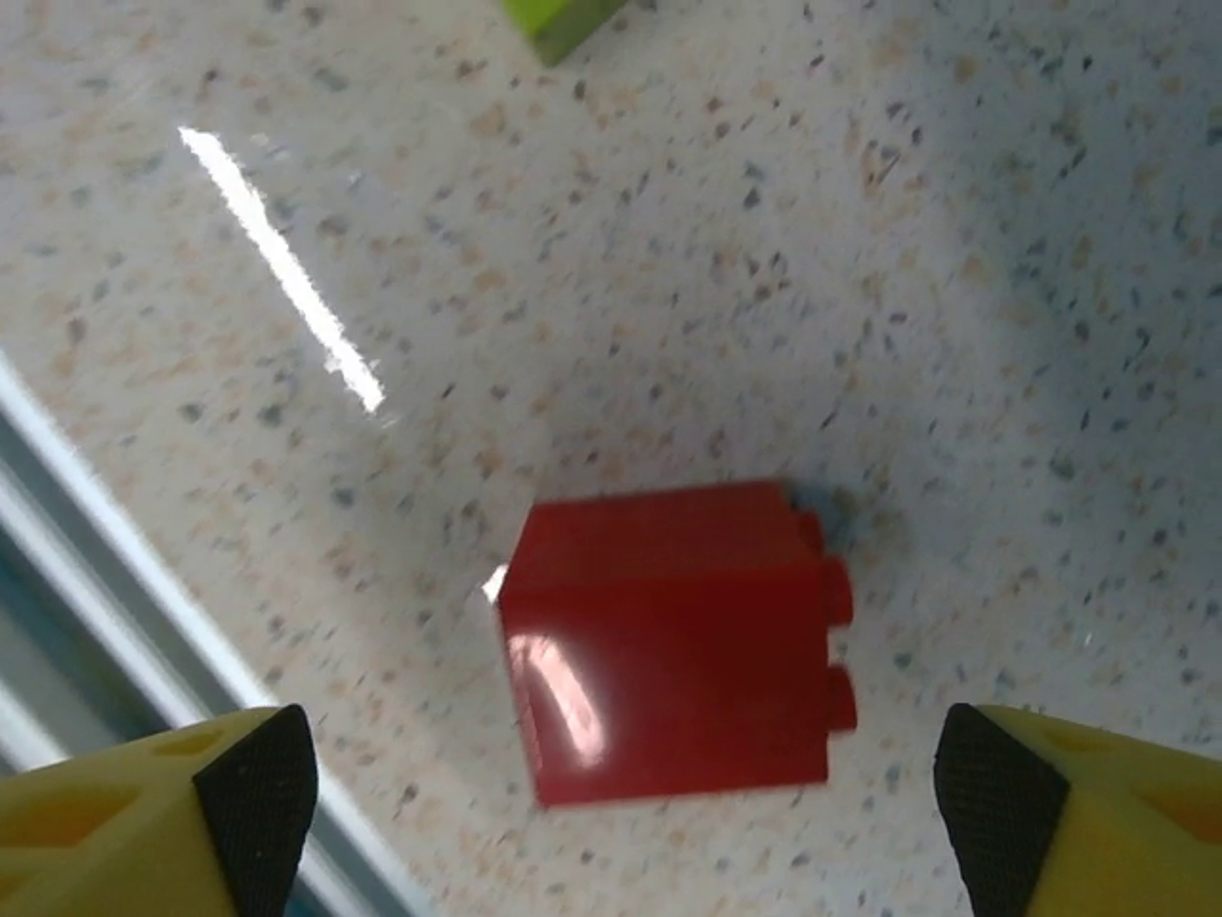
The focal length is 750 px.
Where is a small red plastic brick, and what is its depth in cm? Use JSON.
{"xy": [669, 616], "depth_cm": 8.9}
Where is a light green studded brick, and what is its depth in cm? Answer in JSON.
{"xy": [545, 29], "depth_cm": 8.3}
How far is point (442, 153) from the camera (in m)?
0.10
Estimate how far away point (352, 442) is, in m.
0.12
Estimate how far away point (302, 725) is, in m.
0.09
